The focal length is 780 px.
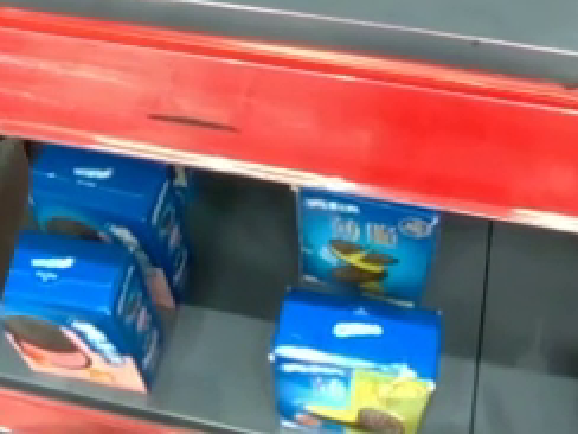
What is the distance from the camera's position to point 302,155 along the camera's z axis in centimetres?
22.7

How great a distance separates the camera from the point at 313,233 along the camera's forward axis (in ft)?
1.820

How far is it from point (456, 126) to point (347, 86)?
0.031 meters

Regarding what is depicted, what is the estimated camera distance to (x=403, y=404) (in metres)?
0.490

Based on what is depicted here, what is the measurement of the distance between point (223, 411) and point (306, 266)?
0.407ft

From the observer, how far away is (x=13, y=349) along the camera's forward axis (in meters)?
0.600

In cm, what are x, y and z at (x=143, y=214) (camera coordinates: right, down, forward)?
(-10.0, -0.2, 52.6)

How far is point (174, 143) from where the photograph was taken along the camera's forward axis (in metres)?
0.234

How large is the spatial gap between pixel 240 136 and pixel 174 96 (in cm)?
2.3

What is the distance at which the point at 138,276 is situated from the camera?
0.534 meters

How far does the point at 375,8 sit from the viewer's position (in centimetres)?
20.8

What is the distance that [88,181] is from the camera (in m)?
0.536

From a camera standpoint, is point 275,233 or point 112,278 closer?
point 112,278

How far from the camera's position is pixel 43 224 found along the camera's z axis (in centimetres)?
54.1

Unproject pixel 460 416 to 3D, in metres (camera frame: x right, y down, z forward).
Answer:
(0.125, 0.145, 0.571)

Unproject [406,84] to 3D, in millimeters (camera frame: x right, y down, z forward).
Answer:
(31, -35, 204)

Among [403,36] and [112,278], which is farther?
[112,278]

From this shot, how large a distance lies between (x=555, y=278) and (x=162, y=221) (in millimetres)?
313

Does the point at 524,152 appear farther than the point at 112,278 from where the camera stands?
No

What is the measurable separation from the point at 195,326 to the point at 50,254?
146mm

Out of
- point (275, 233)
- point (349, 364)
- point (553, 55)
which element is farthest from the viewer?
point (275, 233)

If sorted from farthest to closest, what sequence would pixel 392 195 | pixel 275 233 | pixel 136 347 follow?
pixel 275 233
pixel 136 347
pixel 392 195
